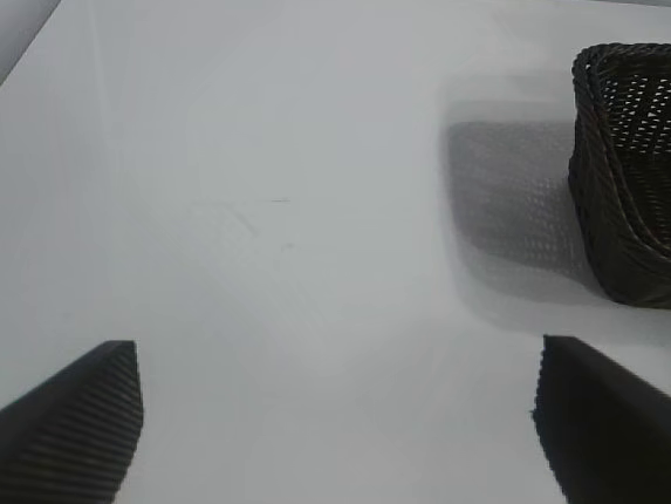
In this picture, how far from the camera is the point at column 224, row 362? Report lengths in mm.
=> The camera is 369 mm from the point at column 224, row 362.
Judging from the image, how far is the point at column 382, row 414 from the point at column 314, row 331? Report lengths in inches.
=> 2.7 in
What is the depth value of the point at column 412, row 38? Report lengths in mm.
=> The depth is 583 mm.
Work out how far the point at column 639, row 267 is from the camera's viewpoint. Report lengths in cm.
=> Maybe 36.2 cm.
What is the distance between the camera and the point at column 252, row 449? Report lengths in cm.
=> It's roughly 33.9 cm from the lens.
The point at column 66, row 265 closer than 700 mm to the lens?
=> Yep
